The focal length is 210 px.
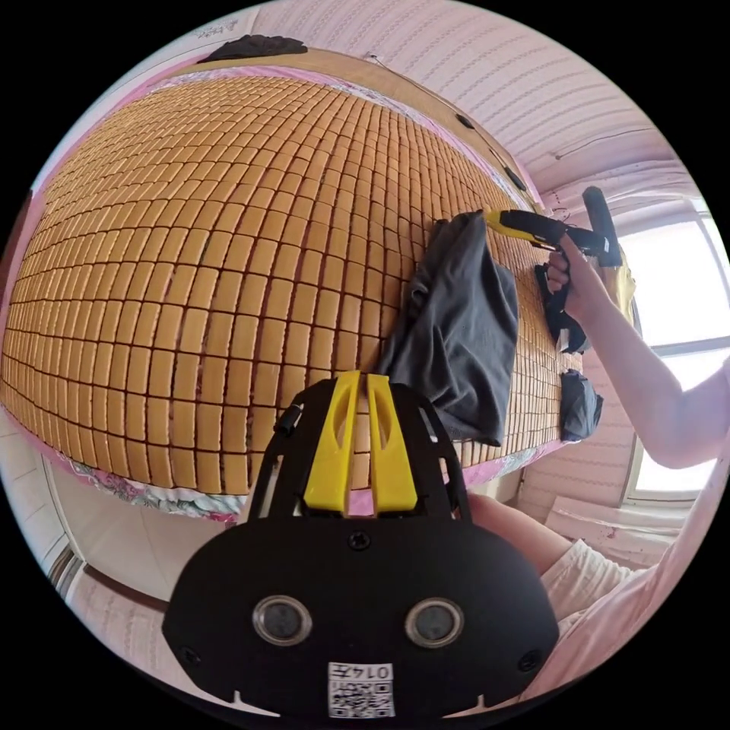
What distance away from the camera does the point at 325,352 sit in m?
0.212

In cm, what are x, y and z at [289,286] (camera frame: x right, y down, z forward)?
(-8.1, -8.7, 19.8)

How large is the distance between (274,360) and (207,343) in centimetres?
6.6

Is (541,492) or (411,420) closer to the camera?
(411,420)

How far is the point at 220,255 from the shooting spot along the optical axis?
165 millimetres

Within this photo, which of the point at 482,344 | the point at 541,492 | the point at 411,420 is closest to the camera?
the point at 411,420

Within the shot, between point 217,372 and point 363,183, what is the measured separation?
1.052 feet

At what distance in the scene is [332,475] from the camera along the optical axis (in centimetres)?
6.7

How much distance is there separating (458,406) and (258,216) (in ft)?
1.107

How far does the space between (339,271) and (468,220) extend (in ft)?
0.697

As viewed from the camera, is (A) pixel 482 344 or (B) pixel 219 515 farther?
(A) pixel 482 344

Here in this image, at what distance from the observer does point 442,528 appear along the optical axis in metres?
0.048

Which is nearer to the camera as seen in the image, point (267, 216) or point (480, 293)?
point (267, 216)

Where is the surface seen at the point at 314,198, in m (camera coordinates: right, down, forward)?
(-0.070, -0.219, 0.213)

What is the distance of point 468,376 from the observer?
279 mm

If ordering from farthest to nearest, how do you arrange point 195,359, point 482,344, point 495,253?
point 495,253
point 482,344
point 195,359

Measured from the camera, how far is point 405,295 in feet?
0.857

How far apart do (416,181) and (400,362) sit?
36.0 cm

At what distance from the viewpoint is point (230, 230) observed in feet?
0.553

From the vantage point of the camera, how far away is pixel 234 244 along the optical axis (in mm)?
171

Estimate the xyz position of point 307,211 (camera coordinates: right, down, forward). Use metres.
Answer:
(-0.075, -0.194, 0.209)

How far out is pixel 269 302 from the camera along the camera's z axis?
0.189 meters

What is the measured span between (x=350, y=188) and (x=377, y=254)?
0.382 ft
